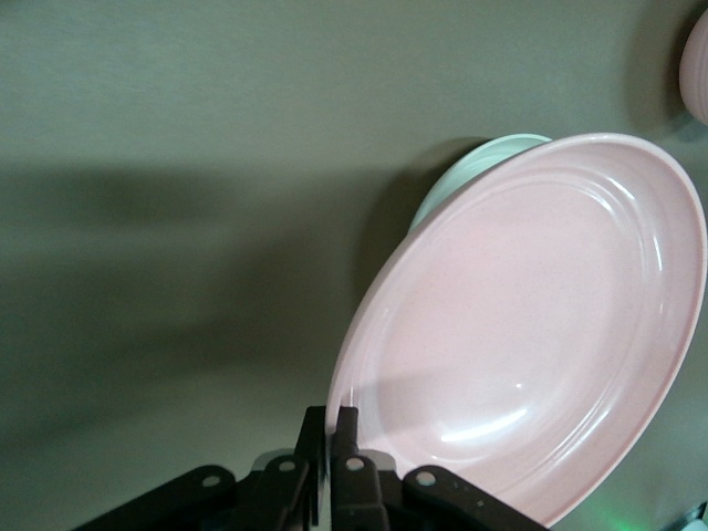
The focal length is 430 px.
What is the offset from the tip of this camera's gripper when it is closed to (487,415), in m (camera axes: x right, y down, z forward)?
(0.073, 0.008, 0.041)

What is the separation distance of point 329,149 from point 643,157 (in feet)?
0.55

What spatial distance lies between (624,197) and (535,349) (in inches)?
3.06

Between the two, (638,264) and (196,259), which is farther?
(196,259)

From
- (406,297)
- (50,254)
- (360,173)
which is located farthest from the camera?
(360,173)

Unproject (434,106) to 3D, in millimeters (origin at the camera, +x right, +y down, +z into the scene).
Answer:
(52, -111, 291)

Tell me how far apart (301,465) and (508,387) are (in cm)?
12.4

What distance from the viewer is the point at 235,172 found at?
9.64 inches

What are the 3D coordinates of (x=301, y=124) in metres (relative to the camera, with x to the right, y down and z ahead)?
(-0.033, -0.087, 0.254)

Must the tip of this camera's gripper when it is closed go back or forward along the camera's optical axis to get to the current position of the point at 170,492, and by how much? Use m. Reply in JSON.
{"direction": "back", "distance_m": 0.060}

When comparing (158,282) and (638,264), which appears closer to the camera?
(638,264)

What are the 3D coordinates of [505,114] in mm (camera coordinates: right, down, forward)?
(111, -117, 320)

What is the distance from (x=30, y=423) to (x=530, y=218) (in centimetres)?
27.9

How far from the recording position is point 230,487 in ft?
0.36

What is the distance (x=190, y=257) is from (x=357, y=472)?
6.95 inches

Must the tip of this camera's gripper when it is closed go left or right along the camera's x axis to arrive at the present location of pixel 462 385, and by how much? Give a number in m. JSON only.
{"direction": "right", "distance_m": 0.058}

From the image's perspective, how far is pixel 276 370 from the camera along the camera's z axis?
0.968 ft

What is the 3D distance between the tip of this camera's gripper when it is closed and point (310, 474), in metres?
0.04

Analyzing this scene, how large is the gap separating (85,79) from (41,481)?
0.22m

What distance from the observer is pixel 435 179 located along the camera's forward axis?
1.012ft

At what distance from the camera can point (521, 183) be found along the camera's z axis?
0.17 metres

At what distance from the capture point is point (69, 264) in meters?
0.22

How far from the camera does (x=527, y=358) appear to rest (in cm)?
20.4

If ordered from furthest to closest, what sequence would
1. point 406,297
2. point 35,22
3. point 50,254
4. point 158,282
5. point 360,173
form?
point 360,173, point 158,282, point 50,254, point 35,22, point 406,297

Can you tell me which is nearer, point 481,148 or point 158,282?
point 158,282

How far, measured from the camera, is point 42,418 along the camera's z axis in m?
0.24

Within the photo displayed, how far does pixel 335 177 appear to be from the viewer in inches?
10.78
